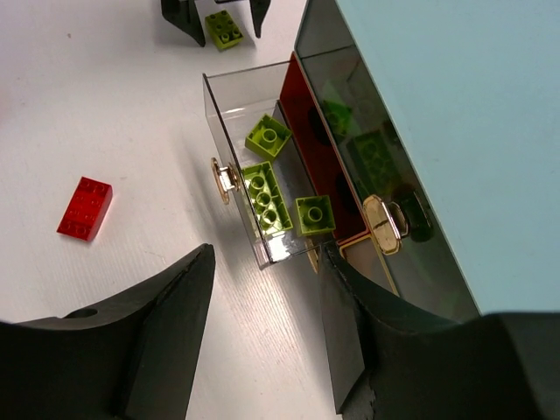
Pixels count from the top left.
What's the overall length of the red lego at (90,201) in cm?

6.2 cm.

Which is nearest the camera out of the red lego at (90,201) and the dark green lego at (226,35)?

The red lego.

